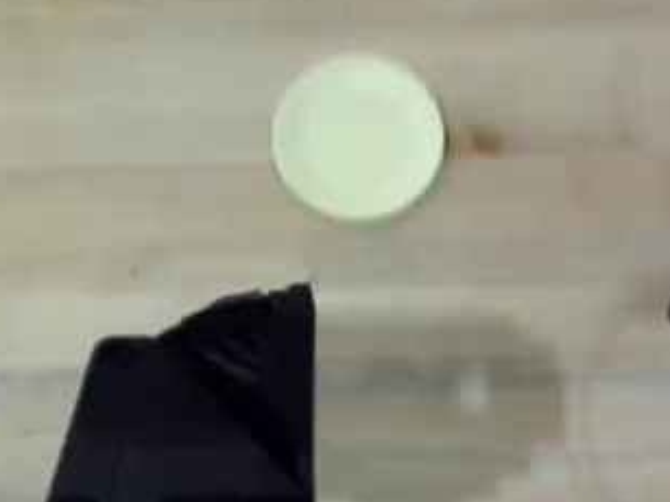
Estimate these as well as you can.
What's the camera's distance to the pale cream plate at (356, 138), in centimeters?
54 centimeters or so.
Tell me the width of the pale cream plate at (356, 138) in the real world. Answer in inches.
5 inches, roughly.
